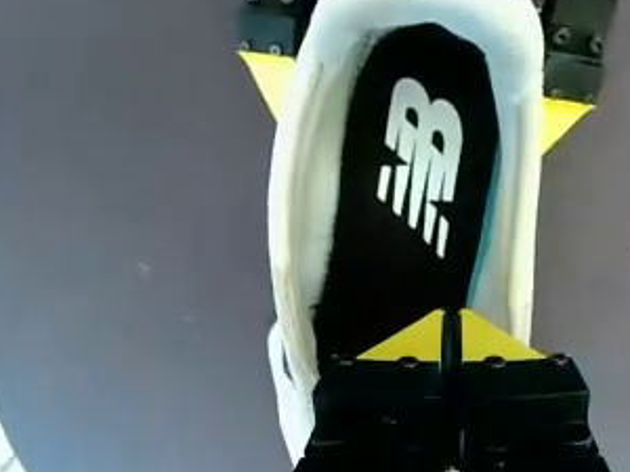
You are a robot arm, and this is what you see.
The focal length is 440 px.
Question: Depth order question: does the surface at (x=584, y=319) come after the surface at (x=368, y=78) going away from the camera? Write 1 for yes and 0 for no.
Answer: 1

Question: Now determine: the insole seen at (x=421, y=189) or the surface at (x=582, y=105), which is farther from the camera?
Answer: insole seen at (x=421, y=189)

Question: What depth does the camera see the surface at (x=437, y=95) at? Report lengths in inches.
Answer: 5.4

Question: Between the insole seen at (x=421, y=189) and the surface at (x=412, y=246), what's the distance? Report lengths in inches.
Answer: 0.9

